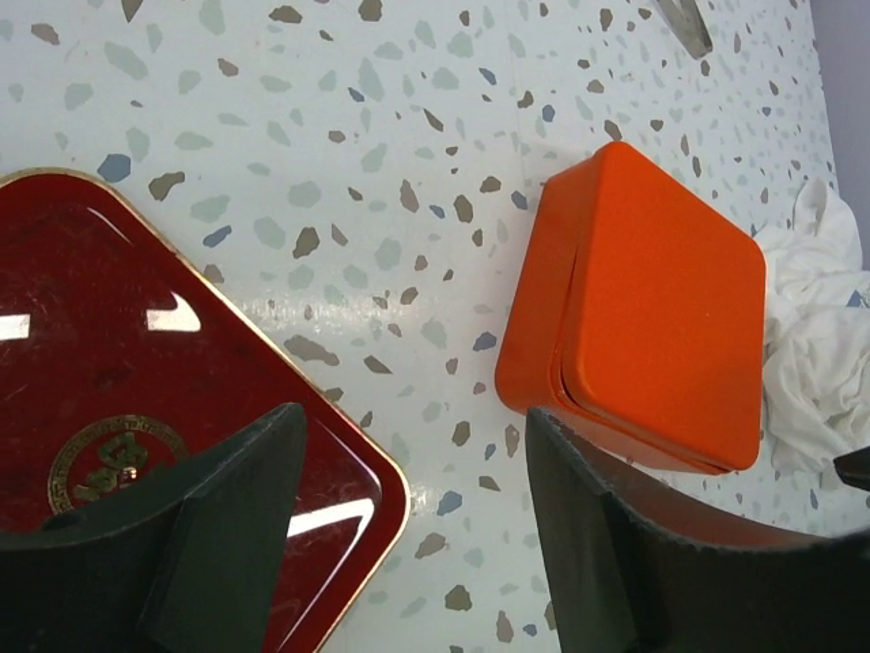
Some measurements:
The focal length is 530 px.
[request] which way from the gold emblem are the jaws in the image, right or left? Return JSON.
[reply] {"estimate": "right"}
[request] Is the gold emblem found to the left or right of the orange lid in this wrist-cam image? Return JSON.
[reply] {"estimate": "left"}
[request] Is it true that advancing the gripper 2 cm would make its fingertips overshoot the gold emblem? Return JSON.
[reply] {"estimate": false}
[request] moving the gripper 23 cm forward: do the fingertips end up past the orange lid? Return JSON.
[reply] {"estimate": true}
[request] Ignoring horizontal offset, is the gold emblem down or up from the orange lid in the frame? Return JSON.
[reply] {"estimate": "down"}
